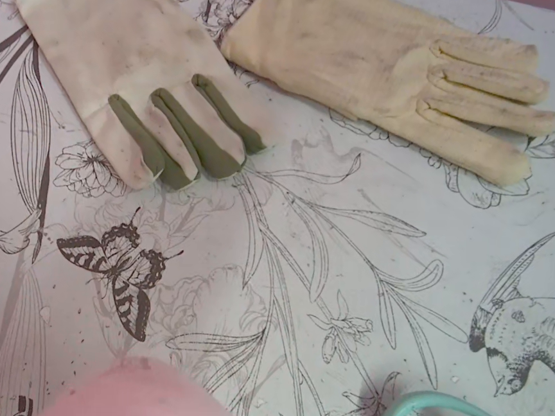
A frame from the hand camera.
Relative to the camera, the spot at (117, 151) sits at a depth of 0.317 m.
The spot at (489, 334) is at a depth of 0.323 m.
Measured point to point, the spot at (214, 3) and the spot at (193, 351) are 0.311 m apart.
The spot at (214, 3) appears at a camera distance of 0.428 m.
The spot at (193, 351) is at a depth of 0.268 m.
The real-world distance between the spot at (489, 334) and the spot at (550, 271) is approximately 0.066 m.
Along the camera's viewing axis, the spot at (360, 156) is 0.373 m out.
